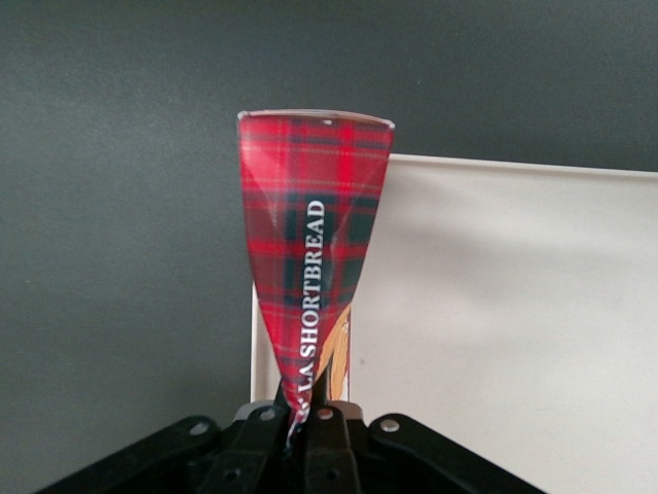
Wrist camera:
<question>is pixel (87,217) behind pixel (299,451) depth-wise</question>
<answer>Yes.</answer>
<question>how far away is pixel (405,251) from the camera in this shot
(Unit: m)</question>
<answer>0.241 m.</answer>
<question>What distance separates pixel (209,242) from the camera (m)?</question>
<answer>0.237 m.</answer>
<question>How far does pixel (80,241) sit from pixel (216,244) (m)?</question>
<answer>0.079 m.</answer>
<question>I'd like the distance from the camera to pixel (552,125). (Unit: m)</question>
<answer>0.234 m.</answer>
